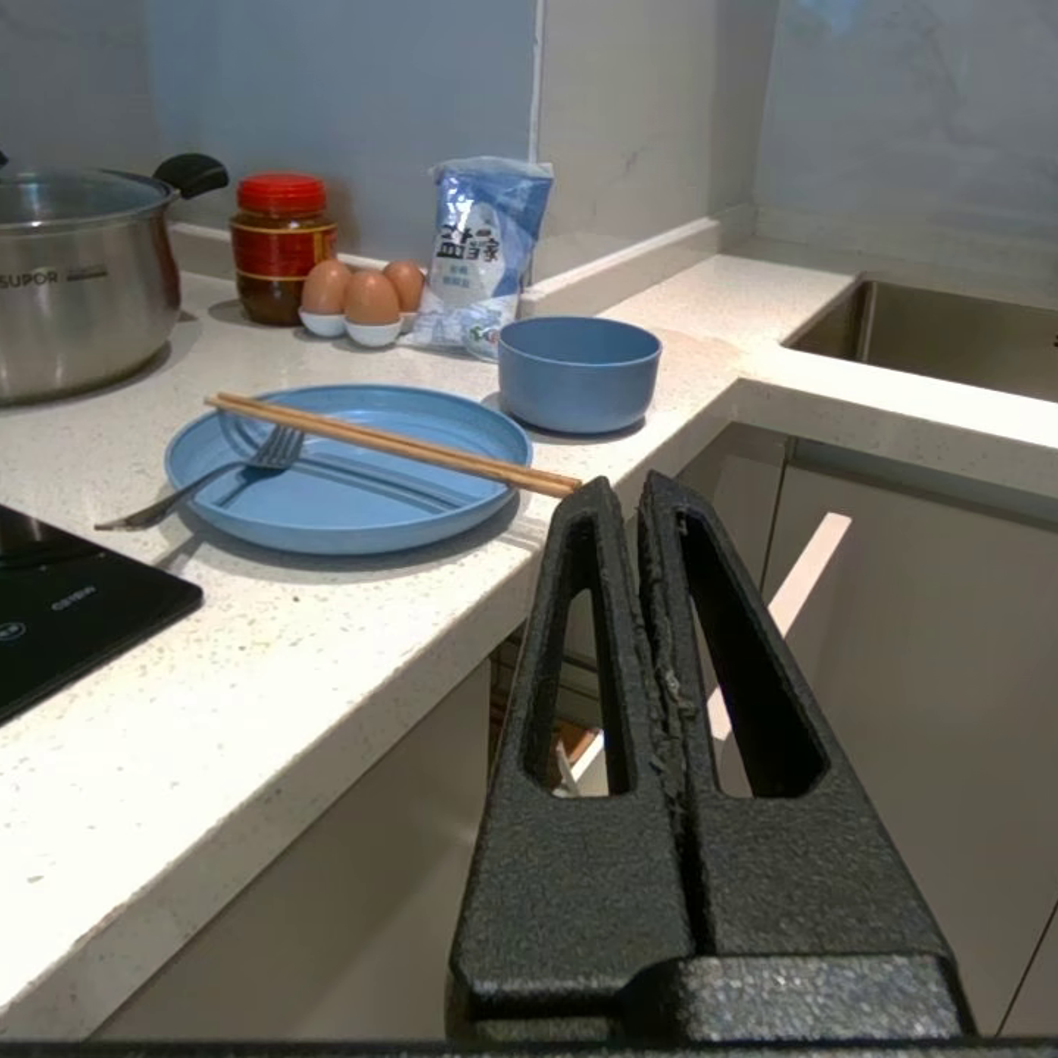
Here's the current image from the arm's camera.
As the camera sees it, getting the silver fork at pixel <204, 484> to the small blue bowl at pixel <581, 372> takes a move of 8 inches to the right, 3 inches up and 5 inches forward.
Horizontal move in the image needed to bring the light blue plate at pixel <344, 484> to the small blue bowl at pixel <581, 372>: right.
